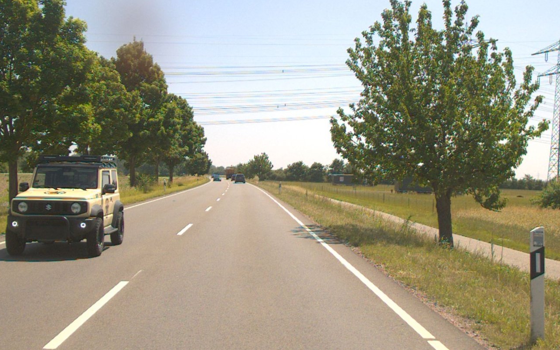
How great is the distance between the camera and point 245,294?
905cm

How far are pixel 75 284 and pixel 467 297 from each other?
5.27 m

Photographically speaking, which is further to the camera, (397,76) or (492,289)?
(397,76)

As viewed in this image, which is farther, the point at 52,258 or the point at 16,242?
the point at 16,242

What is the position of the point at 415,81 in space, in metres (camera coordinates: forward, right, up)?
(22.19, 4.25, 2.81)

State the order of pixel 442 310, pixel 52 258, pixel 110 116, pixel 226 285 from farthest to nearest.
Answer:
pixel 110 116
pixel 52 258
pixel 226 285
pixel 442 310

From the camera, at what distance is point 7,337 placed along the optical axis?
6.40 metres

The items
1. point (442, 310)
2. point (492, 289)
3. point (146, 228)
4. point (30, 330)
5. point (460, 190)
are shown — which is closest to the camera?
point (30, 330)

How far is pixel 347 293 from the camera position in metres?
9.27

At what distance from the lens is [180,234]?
18.0 m

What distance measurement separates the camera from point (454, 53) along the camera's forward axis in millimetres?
19630

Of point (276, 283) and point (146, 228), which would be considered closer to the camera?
point (276, 283)

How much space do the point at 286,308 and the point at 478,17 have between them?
47.4 ft

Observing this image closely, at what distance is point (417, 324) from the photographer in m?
7.32

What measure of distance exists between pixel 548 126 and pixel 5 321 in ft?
52.1

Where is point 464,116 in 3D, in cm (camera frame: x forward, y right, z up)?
(2239, 585, 178)

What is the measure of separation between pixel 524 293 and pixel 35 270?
7.41 meters

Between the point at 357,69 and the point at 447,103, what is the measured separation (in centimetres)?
420

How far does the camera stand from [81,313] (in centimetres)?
761

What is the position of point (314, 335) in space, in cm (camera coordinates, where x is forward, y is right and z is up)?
(675, 33, -147)

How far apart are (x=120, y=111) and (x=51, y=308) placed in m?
34.7

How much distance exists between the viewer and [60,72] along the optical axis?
85.2ft

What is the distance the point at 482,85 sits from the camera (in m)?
19.9
